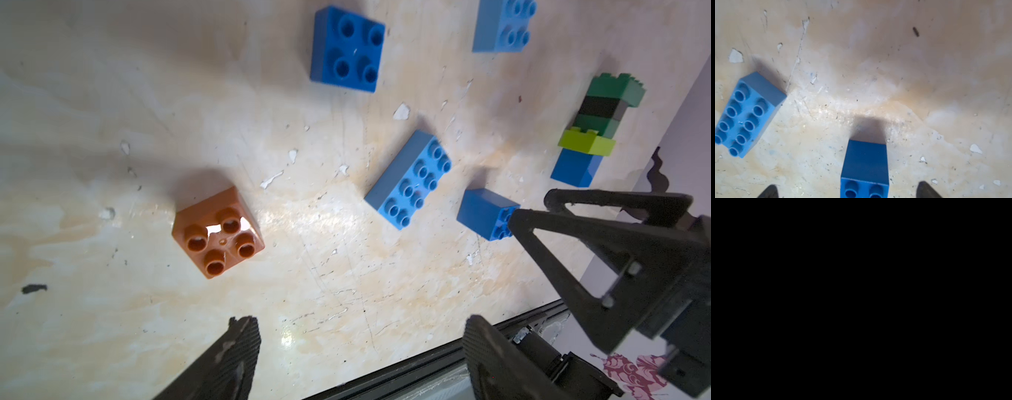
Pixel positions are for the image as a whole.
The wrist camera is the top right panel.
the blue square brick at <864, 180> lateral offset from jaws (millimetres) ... 11 to the right
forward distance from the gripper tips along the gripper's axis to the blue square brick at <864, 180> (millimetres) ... 17
